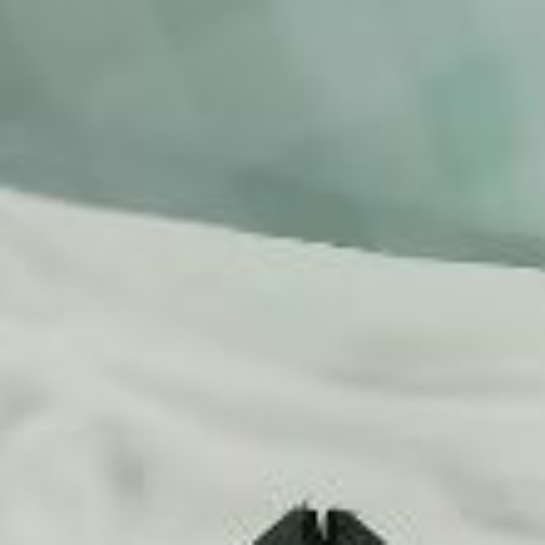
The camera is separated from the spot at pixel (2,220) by 322 mm.
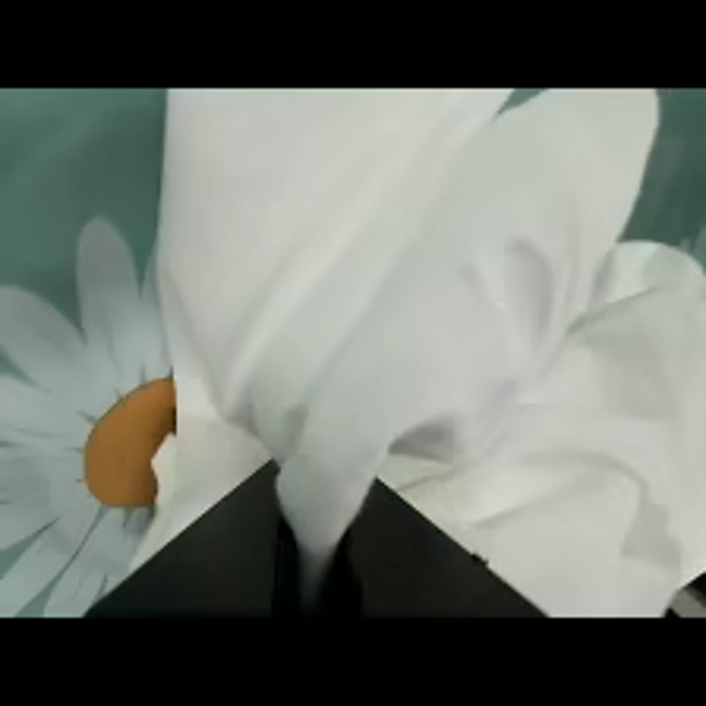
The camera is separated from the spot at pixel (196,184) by 178 mm.
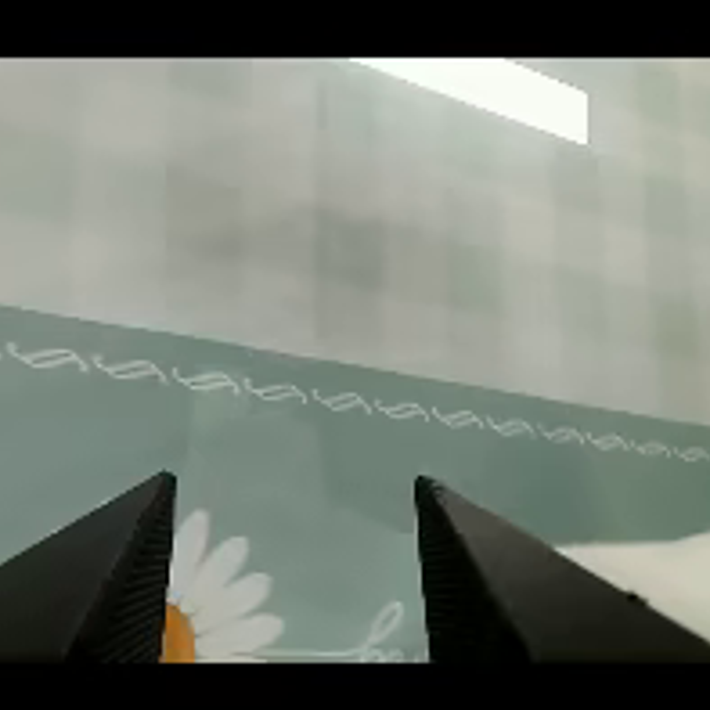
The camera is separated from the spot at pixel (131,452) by 358 mm.
